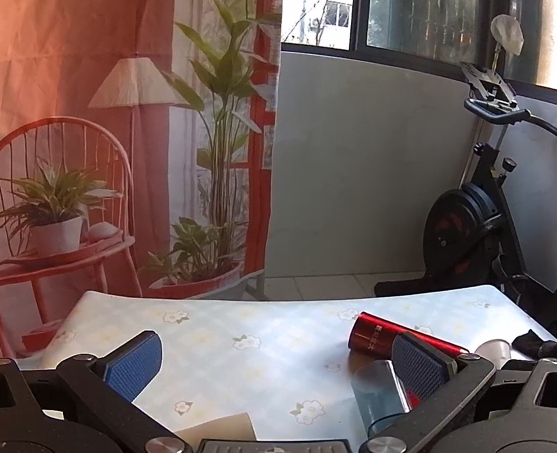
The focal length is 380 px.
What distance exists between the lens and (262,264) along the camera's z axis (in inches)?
54.50

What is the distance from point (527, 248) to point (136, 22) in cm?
158.9

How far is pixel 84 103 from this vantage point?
2.483 feet

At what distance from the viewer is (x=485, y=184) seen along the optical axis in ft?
4.191

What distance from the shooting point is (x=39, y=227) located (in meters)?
0.767

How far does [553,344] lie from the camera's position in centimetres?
51.9

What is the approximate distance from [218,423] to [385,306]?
442 mm

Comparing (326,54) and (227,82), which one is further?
(326,54)

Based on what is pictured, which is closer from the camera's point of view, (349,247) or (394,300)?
(394,300)

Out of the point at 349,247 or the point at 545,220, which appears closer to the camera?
the point at 545,220

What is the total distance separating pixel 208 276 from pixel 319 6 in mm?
1202

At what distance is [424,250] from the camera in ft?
5.386

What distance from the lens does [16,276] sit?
751 millimetres

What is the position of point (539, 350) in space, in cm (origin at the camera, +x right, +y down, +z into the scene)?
(47.1, 21.7, 53.3)

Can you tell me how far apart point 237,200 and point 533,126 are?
48.72 inches

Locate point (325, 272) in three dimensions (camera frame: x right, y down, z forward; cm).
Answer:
(22.1, 21.4, 175.5)

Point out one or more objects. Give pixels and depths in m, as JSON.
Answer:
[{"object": "tan cup", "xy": [222, 428], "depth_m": 0.342}]

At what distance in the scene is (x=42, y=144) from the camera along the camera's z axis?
0.713 metres
